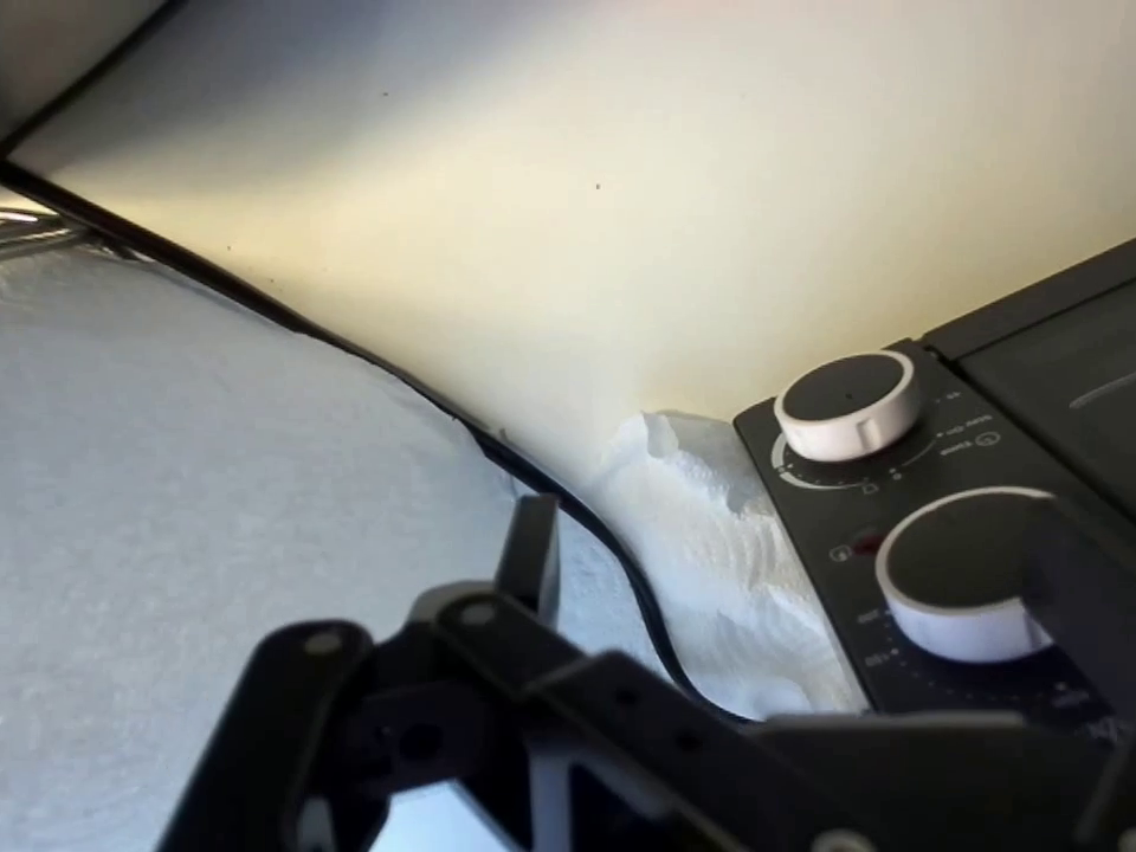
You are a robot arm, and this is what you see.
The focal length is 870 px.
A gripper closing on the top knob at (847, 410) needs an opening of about 4 centimetres.
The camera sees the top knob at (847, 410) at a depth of 24 centimetres.
